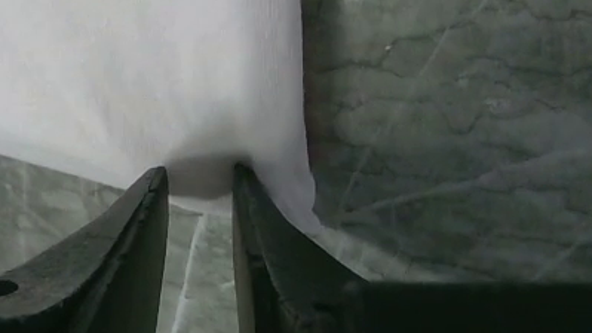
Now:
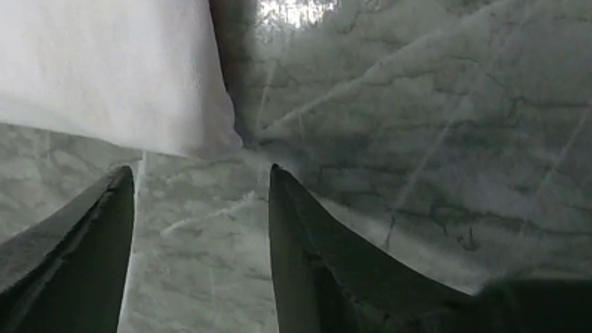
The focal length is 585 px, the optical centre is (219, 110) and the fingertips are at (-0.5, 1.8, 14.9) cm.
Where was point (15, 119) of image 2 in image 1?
[66, 171]
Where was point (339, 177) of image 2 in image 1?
[431, 271]
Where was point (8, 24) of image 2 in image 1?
[62, 83]
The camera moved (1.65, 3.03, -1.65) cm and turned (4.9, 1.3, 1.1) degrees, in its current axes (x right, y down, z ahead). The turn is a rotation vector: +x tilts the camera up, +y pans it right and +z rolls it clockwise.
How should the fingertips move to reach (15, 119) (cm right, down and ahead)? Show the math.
Match in image 1: (66, 171)
Lens distortion: small
Corrected for the turn = (66, 171) rotated by (-4.9, -1.3, -1.1) degrees = (51, 226)
Disparity in y = 226 - 119 = 107 px
Pixels from centre = 226 - 110 = 116 px
Depth = (focal length * move down - pixels from centre * move ahead) / disparity = (585 * 3.03 - 116 * (-1.65)) / 107 = (1772.55 - (-191.4)) / 107 = 1963.95 / 107 = 18.4 cm
Right of the camera = (x - centre x) * depth / focal length = (15 - 219) * 18.4 / 585 = -6.4 cm
Down from the camera = (y - centre y) * depth / focal length = (119 - 110) * 18.4 / 585 = 0.3 cm
Offset = (right, down, depth) - fingertips = (-6.4, 0.3, 18.4) - (-0.5, 1.8, 14.9) = (-5.9, -1.5, 3.5) cm
Between the fingers? no
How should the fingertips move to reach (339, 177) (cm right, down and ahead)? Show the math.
Match in image 1: (431, 271)
Lens distortion: small
Corrected for the turn = (431, 271) rotated by (-4.9, -1.3, -1.1) degrees = (425, 321)
Disparity in y = 321 - 177 = 144 px
Pixels from centre = 321 - 110 = 211 px
Depth = (focal length * move down - pixels from centre * move ahead) / disparity = (585 * 3.03 - 211 * (-1.65)) / 144 = (1772.55 - (-348.15)) / 144 = 2120.7 / 144 = 14.7 cm
Right of the camera = (x - centre x) * depth / focal length = (339 - 219) * 14.7 / 585 = 3.0 cm
Down from the camera = (y - centre y) * depth / focal length = (177 - 110) * 14.7 / 585 = 1.7 cm
Offset = (right, down, depth) - fingertips = (3.0, 1.7, 14.7) - (-0.5, 1.8, 14.9) = (3.5, -0.1, -0.2) cm
Between the fingers? maybe
